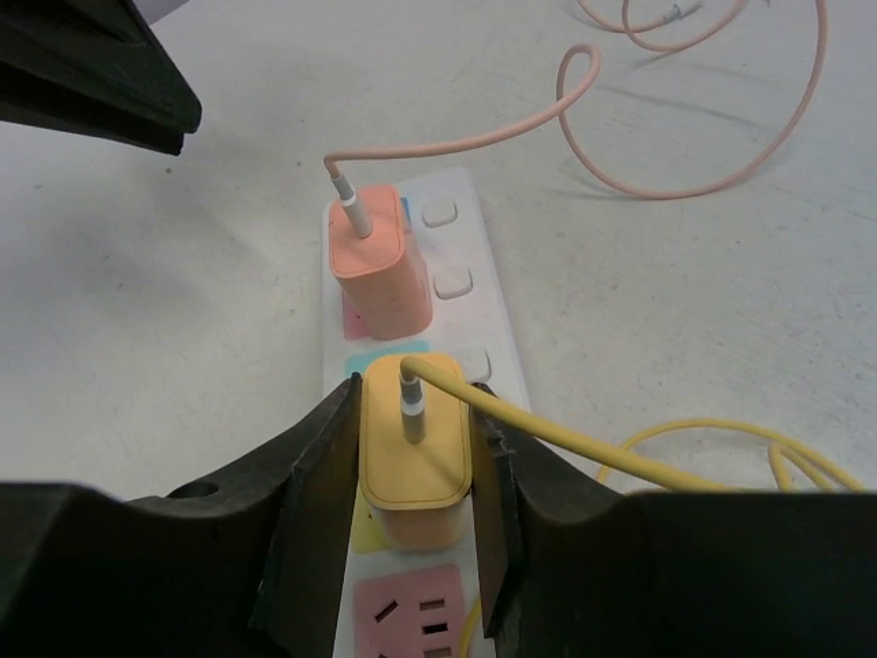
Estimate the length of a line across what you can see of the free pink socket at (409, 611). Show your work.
Actual span ≈ 3.5 cm
Edges: (354, 611), (465, 611)
Span in pixels = 465 − 354 = 111 px
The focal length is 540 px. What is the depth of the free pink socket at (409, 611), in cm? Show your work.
Depth = focal length × actual span / span in pixels = 540 × 3.5 / 111 = 17.0 cm
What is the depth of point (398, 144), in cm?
33.4
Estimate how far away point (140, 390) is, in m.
0.27
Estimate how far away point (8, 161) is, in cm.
44.2
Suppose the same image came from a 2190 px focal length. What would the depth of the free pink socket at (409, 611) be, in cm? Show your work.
Depth = focal length × actual span / span in pixels = 2190 × 3.5 / 111 = 69.1 cm
